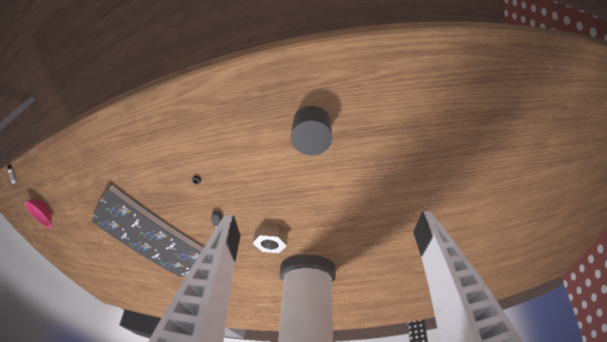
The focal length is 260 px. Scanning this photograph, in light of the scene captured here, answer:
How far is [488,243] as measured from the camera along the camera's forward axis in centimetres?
35.9

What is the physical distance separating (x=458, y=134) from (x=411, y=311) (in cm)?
53.8

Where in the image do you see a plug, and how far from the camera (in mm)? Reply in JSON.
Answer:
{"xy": [216, 218], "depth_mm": 310}

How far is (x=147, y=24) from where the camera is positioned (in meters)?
0.81

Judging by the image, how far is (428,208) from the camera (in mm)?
299

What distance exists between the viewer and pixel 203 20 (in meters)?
0.82

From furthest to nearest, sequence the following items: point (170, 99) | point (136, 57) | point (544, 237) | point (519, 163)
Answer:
point (136, 57) > point (544, 237) > point (519, 163) > point (170, 99)

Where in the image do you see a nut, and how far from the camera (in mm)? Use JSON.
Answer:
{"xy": [194, 180], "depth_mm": 281}

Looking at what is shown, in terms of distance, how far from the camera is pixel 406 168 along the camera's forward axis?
0.26 metres

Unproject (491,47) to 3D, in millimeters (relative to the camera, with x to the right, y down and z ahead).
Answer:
(162, -105, 166)

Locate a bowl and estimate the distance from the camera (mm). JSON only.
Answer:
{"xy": [37, 214], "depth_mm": 362}

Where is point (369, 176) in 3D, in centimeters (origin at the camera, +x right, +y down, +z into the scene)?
(6.9, 0.5, 26.8)

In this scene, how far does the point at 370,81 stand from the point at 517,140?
0.628 ft

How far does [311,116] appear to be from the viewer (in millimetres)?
204

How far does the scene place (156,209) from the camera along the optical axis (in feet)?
1.07

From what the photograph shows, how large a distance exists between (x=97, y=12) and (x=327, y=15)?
99.6 cm

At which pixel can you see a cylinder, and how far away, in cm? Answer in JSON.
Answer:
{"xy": [311, 130], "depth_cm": 20.4}

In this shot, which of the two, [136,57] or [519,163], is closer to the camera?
[519,163]

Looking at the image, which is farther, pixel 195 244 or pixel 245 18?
pixel 245 18

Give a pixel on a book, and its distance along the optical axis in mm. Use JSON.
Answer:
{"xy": [145, 232], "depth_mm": 347}

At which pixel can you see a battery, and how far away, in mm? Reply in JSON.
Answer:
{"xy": [11, 174], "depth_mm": 292}

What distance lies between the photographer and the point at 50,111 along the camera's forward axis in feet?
3.45

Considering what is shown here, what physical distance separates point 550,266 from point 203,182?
86.7cm
